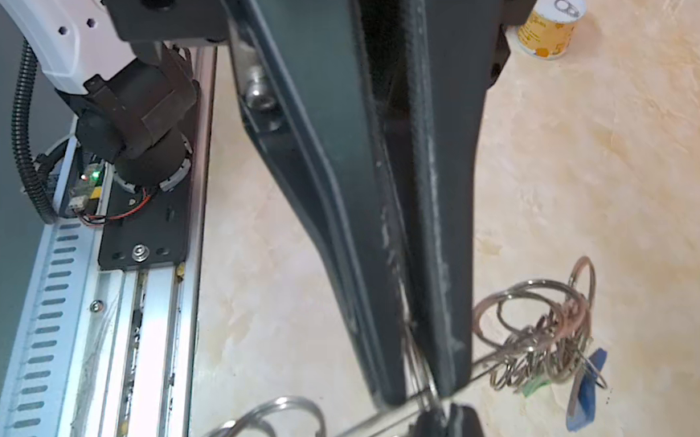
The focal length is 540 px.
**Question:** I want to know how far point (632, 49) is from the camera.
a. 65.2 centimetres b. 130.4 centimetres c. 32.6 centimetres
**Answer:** a

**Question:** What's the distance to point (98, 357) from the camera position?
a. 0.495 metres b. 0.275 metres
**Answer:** a

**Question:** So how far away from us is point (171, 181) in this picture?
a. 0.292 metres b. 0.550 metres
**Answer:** b

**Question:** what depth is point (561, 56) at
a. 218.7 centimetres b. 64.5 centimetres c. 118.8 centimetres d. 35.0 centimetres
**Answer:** b

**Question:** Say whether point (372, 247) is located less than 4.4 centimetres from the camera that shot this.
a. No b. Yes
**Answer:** a

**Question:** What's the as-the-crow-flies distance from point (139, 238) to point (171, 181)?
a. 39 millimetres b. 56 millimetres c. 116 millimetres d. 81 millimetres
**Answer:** b

